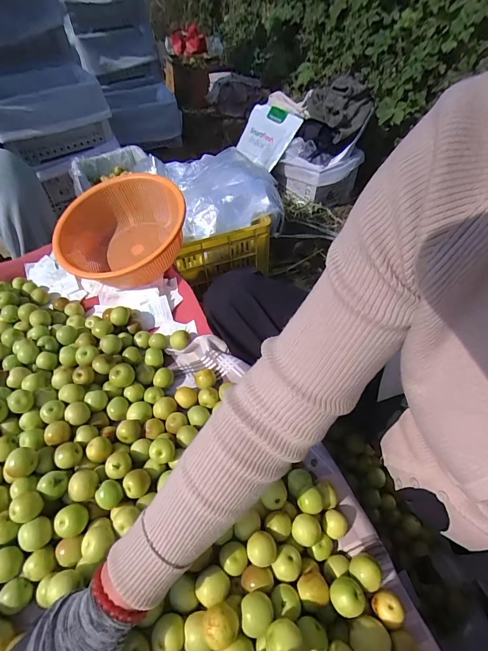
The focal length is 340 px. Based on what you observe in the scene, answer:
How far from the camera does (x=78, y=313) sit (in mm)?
674

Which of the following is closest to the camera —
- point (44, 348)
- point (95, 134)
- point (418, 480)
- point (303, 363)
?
point (303, 363)

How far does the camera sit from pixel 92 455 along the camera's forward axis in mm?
450

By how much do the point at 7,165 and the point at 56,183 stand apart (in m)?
0.871

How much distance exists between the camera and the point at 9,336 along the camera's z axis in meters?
0.603

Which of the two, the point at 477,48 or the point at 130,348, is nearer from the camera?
the point at 130,348

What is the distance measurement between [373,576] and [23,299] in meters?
0.729

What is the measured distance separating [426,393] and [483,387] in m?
0.043

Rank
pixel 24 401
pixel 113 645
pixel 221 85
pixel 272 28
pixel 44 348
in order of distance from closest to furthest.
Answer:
pixel 113 645, pixel 24 401, pixel 44 348, pixel 272 28, pixel 221 85

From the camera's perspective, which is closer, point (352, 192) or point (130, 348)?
point (130, 348)

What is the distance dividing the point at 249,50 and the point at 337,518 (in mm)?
2457

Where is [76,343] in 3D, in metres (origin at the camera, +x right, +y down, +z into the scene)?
(-0.282, 0.031, 0.572)

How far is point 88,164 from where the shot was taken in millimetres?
1508

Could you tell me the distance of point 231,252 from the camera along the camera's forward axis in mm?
1044

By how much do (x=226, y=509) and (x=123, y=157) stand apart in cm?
167.2

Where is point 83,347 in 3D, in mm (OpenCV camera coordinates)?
(-258, 36, 547)

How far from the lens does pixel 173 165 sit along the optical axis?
1.113 metres

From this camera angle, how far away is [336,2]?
1619 millimetres

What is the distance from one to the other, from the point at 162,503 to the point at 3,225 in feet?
3.130

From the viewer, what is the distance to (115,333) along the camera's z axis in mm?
608

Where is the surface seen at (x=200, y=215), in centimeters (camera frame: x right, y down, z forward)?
(-12.9, -32.3, 100.2)

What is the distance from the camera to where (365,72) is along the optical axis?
156.4 cm

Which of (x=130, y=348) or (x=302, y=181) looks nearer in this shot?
(x=130, y=348)
